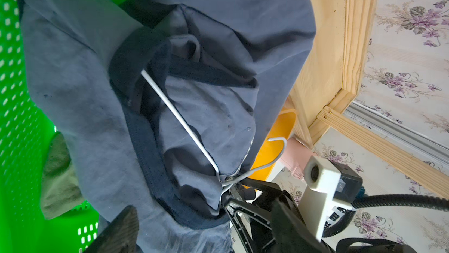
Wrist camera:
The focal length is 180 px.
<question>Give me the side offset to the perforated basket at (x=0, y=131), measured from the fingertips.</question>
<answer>Left by 11.6 centimetres</answer>
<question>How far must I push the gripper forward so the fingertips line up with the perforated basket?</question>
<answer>Approximately 2.5 centimetres</answer>
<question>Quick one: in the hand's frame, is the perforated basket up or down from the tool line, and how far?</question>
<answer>Up by 3.1 centimetres</answer>
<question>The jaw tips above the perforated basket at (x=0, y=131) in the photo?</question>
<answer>No</answer>
